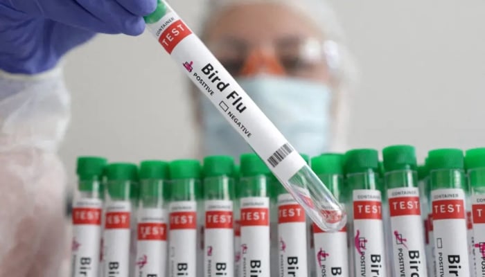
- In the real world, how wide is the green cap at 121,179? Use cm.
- 1.8 cm or so.
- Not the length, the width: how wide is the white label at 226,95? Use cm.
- That'd be about 1.4 cm.
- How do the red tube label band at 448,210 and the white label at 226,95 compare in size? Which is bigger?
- The white label is bigger in reality.
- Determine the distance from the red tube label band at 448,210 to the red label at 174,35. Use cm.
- 15.1 cm
